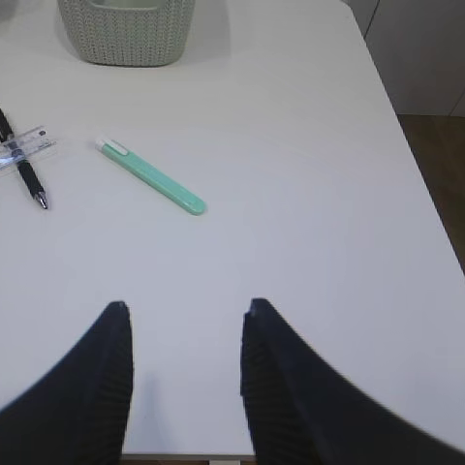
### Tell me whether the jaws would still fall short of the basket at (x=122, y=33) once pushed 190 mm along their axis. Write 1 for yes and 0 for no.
1

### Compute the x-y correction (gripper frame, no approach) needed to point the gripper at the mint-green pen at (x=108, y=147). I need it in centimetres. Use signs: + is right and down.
-6.6, 5.6

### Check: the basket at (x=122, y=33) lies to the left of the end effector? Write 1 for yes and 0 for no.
1

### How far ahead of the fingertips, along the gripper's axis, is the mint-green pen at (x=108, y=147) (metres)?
0.338

